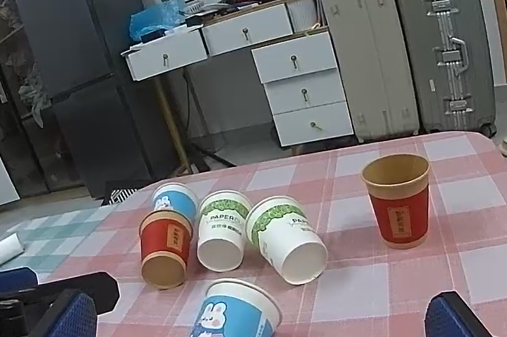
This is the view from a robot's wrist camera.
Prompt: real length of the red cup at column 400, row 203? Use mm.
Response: Approx. 102 millimetres

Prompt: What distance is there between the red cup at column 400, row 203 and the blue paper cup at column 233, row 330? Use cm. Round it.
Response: Approx. 21 centimetres

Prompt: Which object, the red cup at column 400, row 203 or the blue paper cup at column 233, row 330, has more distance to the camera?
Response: The red cup

